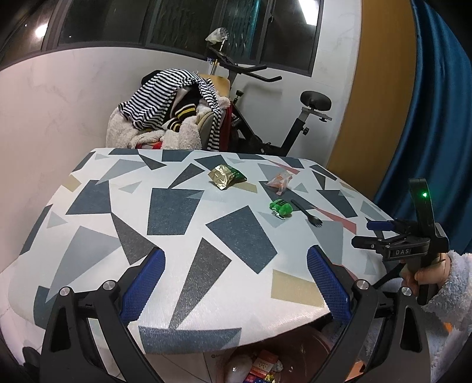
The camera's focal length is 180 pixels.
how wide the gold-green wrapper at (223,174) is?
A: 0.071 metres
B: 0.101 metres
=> A
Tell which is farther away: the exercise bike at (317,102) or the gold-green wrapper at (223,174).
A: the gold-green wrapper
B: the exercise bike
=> B
